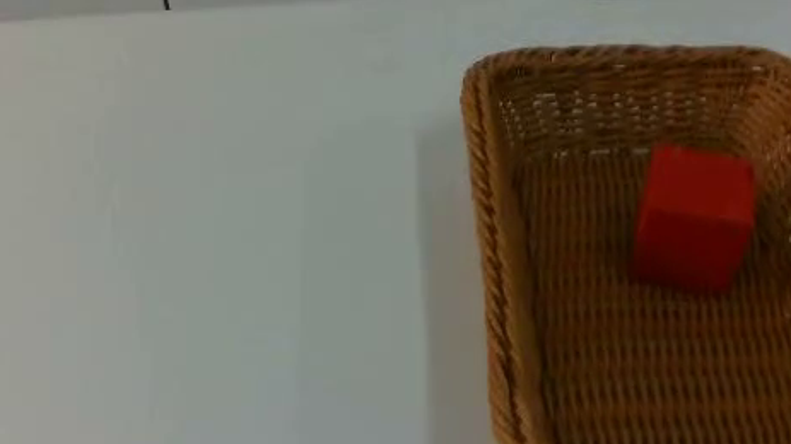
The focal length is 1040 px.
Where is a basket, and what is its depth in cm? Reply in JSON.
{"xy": [494, 318], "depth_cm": 45.4}
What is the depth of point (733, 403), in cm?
48.6
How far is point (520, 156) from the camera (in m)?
0.60
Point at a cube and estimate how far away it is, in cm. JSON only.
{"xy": [694, 217], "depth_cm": 49.6}
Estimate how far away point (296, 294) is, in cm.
55.4
